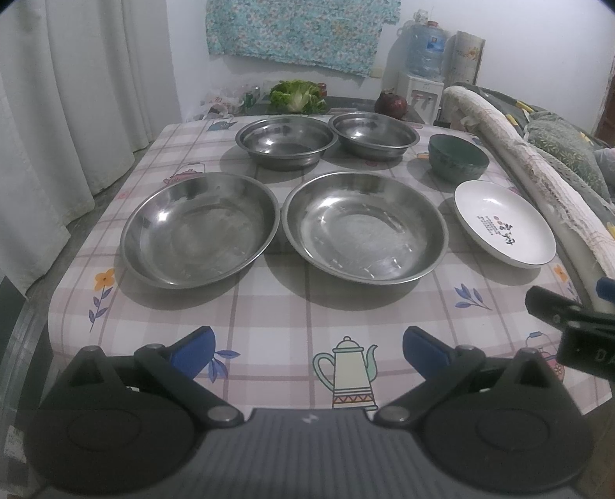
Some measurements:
Compare the depth of the desk near (x=267, y=306) and the surface at (x=492, y=82). Which is farther?
(1) the surface at (x=492, y=82)
(2) the desk near (x=267, y=306)
Answer:
1
By how much does the camera's distance to the surface at (x=278, y=77) exceed its distance to the surface at (x=99, y=136)?
(1) 151.9 centimetres
(2) 79.5 centimetres
Answer:
2
is the surface at (x=291, y=228) more distant from the lens than the surface at (x=279, y=346)
(1) Yes
(2) No
Answer:
1
What's the distance to the surface at (x=389, y=302) from the camera position?
(1) 29.2 centimetres
(2) 13.8 centimetres
(3) 61.9 centimetres
Answer:
1
So how far away from us is the surface at (x=114, y=76) in this picture?
(1) 60.4 centimetres
(2) 115.9 centimetres
Answer:
2
